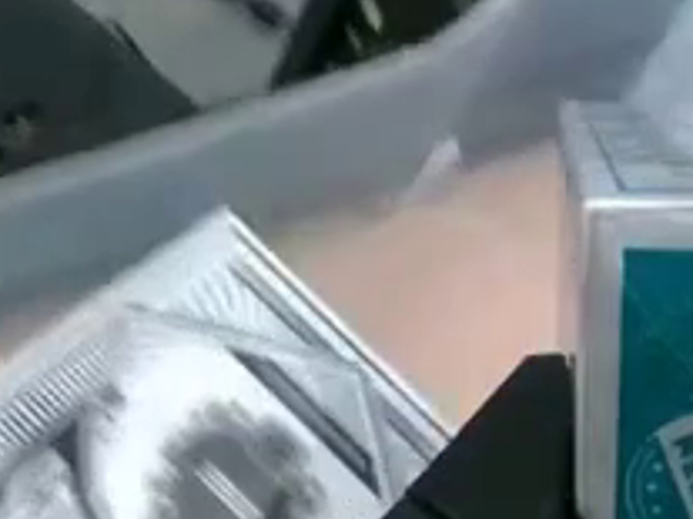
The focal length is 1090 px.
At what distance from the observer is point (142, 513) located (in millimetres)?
148

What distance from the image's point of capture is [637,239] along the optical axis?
0.222ft

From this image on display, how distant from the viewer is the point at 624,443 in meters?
0.071

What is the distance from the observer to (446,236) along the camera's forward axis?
24.1 cm

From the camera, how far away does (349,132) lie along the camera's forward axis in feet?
0.646

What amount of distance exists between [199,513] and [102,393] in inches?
0.83

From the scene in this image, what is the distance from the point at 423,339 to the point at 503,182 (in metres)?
0.048

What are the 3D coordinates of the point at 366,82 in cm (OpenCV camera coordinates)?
(0.4, -3.0, 18.4)

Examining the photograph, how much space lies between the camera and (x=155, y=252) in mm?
184

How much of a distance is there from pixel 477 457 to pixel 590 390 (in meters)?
0.014

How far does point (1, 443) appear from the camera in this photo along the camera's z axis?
5.65 inches

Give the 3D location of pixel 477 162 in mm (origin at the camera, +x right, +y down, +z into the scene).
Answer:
(30, -22, 247)

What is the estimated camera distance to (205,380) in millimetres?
166

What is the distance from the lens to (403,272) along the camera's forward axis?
0.232m

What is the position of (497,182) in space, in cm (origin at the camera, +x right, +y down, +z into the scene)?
(3.6, -1.8, 25.2)

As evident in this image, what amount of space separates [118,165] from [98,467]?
0.146 ft

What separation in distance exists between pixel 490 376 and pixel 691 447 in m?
0.158
